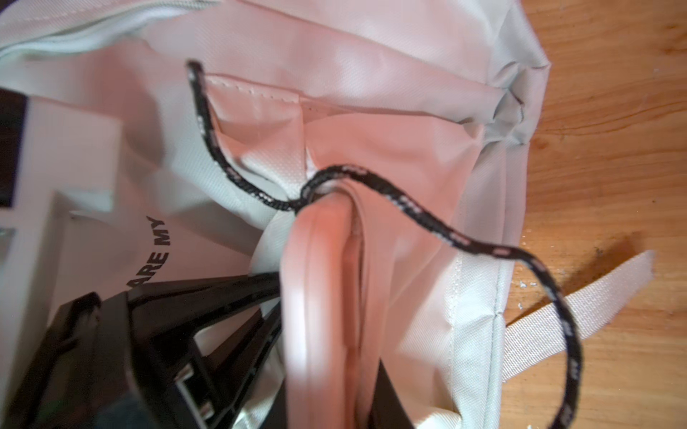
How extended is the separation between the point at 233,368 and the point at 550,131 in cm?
24.7

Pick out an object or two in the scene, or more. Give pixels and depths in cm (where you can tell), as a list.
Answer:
- black cord [409,207]
- white strap [609,293]: 16.0 cm

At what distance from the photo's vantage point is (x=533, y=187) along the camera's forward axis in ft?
0.568

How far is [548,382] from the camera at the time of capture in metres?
0.164

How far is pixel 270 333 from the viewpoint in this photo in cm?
12.9

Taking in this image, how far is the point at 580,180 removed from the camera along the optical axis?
0.168 metres

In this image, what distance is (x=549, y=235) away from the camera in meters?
0.170

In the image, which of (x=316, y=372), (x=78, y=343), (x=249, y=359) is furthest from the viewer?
(x=249, y=359)

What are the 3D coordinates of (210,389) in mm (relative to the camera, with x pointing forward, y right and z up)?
(102, -53, -72)

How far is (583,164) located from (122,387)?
0.860ft

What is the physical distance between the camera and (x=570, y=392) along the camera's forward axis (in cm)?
16.2

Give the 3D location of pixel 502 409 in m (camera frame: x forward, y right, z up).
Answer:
(0.169, 0.118, -0.133)

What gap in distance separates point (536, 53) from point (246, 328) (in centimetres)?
25.0

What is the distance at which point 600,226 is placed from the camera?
0.164 meters

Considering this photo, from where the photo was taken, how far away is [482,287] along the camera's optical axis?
0.560 ft

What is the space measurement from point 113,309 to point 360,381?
0.324ft

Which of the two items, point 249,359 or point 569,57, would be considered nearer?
point 249,359

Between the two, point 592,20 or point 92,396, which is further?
point 592,20
